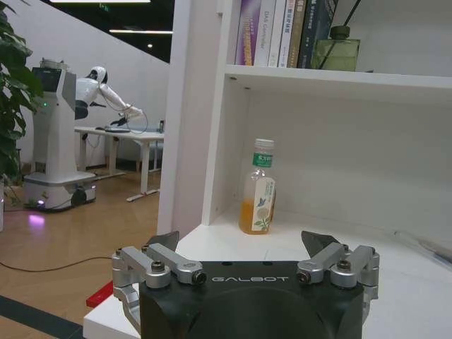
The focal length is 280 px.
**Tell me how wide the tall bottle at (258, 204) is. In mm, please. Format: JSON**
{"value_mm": 63}

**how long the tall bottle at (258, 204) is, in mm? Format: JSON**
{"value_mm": 201}

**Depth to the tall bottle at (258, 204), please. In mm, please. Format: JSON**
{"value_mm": 584}

